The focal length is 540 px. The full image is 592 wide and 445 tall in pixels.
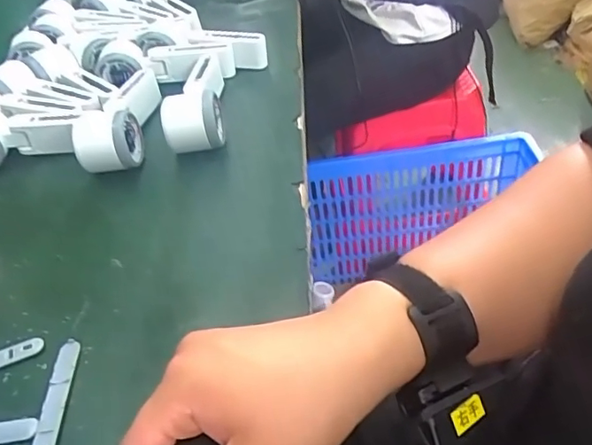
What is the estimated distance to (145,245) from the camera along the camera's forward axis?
0.463m

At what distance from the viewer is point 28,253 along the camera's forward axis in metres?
0.480

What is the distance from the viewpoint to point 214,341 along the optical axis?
0.268 m

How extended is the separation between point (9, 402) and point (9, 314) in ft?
0.272

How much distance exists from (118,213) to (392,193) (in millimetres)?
741

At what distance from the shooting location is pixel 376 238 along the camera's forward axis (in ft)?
3.966

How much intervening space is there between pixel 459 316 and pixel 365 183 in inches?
33.36

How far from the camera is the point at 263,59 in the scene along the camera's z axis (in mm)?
677

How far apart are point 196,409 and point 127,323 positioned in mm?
179

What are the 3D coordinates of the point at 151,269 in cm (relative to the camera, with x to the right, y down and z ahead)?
(-11.9, 3.8, 44.3)

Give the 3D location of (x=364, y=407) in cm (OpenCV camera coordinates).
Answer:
(3.4, 9.1, 26.4)

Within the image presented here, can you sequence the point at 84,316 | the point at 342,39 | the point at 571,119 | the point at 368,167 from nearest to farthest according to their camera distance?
the point at 84,316
the point at 342,39
the point at 368,167
the point at 571,119

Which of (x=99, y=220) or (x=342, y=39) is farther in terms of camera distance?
(x=342, y=39)

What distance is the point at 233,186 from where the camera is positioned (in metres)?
0.526

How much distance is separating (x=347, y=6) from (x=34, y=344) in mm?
879

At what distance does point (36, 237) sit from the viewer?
0.492 meters

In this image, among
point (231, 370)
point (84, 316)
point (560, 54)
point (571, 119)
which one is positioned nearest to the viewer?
point (231, 370)

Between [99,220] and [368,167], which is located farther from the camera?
[368,167]

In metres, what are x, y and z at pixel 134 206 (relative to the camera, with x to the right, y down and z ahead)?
(-0.153, -0.015, 0.506)

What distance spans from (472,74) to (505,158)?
0.623 ft

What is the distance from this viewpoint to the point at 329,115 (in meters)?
1.062

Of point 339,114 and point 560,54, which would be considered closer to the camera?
point 339,114

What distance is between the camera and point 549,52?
202.9cm
